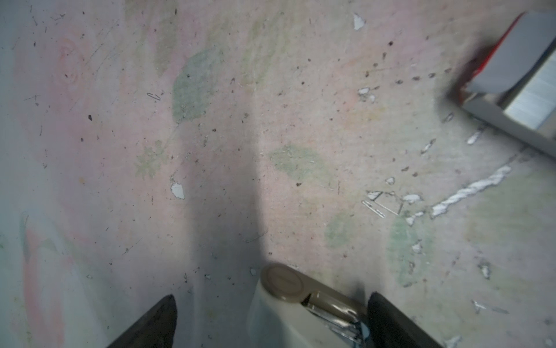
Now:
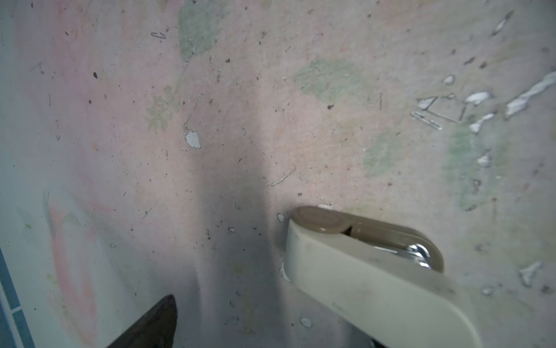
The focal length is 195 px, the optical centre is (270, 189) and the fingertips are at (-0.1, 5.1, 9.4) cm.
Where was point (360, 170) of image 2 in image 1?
[321, 241]
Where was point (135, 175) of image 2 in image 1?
[119, 213]
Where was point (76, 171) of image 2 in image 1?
[60, 200]
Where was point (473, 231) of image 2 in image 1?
[409, 304]
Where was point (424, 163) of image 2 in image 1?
[371, 243]
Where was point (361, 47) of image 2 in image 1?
[324, 142]
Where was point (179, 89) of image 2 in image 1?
[169, 145]
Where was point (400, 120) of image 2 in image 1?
[354, 205]
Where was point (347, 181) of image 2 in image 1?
[310, 248]
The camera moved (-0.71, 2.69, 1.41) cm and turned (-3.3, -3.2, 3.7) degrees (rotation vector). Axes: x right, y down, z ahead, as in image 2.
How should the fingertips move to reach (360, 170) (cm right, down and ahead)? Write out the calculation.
Match in image 1: (321, 241)
Lens distortion: small, but non-square pixels can throw off triangulation
Depth ≈ 9.3 cm
Right of the camera = (x - centre x) · depth / focal length = (360 - 270) · 9.3 / 195 = 4.3 cm
Down from the camera = (y - centre y) · depth / focal length = (170 - 189) · 9.3 / 195 = -0.9 cm
From the fingertips = (right, down, depth) - fingertips = (4.3, -0.9, 9.3) - (-0.1, 5.1, 9.4) = (4.4, -6.0, -0.1) cm
Is that point where the fingertips would close? no
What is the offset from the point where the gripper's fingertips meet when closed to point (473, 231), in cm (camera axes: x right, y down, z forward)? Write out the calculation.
Match in image 1: (409, 304)
Lens distortion: small, but non-square pixels can throw off triangulation
Depth ≈ 8.1 cm
Right of the camera ≈ 8.5 cm
Down from the camera ≈ 1.6 cm
From the fingertips = (right, down, depth) - fingertips = (8.5, 1.6, 8.1) - (-0.1, 5.1, 9.4) = (8.6, -3.5, -1.3) cm
Is that point where the fingertips would close? no
